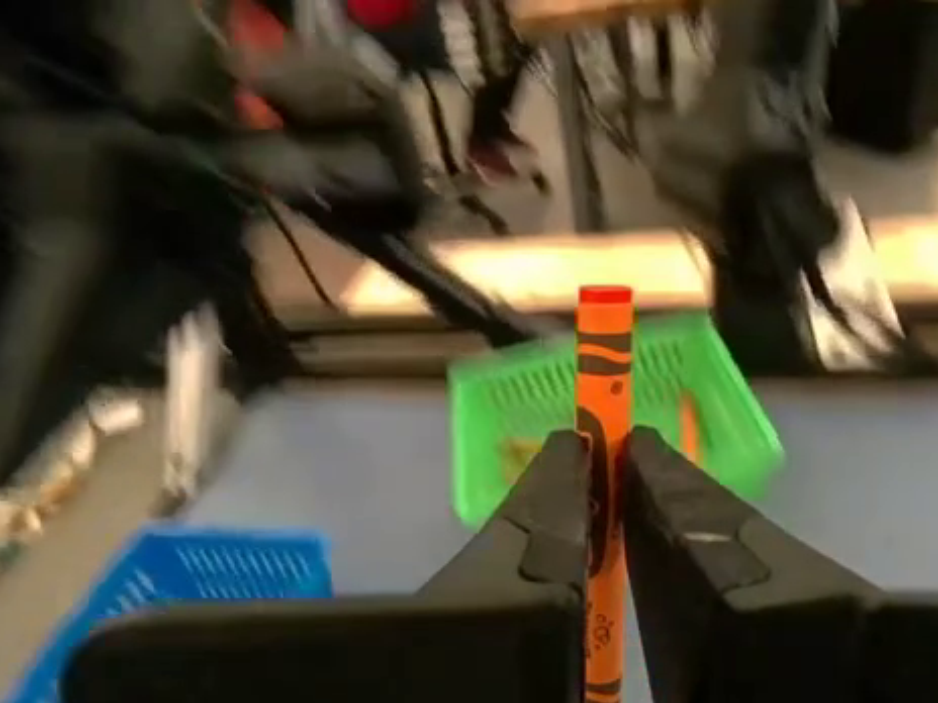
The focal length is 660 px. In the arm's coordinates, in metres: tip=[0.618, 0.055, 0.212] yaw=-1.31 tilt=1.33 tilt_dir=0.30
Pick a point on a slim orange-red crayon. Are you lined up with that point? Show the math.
Slim orange-red crayon: at (603, 394)
Going straight down, the gripper lands at: (604, 473)
Offset right in the picture ≈ 0.002 m
Offset up in the picture ≈ -0.001 m
Picture right, in the arm's axes = (cos(yaw), sin(yaw)) = (cos(-1.31), sin(-1.31)) = (0.258, -0.966)
Picture up, in the arm's axes = (-sin(yaw), cos(yaw)) = (0.966, 0.258)
Move = offset right × picture right + offset up × picture up = 0.002 × (0.258, -0.966) + (-0.001) × (0.966, 0.258) = (0.000, -0.002) m
New position = tip + move = (0.618, 0.055) + (0.000, -0.002) = (0.618, 0.053) m
Distance to move = √(0.000² + (-0.002)²) = 0.002 m
Lined up (within 0.02 m)? 0.002 < 0.02, so yes
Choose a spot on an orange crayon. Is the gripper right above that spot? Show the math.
Orange crayon: at (603, 435)
Going straight down, the gripper lands at: (604, 473)
Offset right in the picture ≈ 0.001 m
Offset up in the picture ≈ -0.004 m
Picture right, in the arm's axes = (cos(yaw), sin(yaw)) = (cos(-1.31), sin(-1.31)) = (0.258, -0.966)
Picture up, in the arm's axes = (-sin(yaw), cos(yaw)) = (0.966, 0.258)
Move = offset right × picture right + offset up × picture up = 0.001 × (0.258, -0.966) + (-0.004) × (0.966, 0.258) = (-0.004, -0.002) m
New position = tip + move = (0.618, 0.055) + (-0.004, -0.002) = (0.614, 0.053) m
Distance to move = √((-0.004)² + (-0.002)²) = 0.004 m
Lined up (within 0.02 m)? 0.004 < 0.02, so yes
